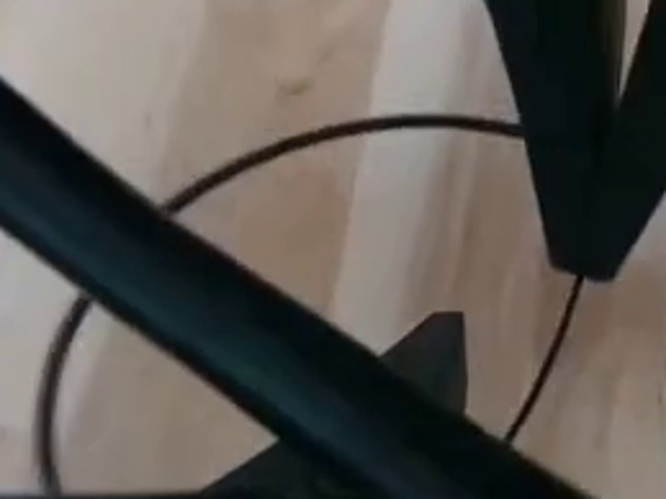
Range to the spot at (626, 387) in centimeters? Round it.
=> 17 cm.
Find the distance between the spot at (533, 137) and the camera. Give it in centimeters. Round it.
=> 11 cm.
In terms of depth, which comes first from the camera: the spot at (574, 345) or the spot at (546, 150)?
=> The spot at (546, 150).
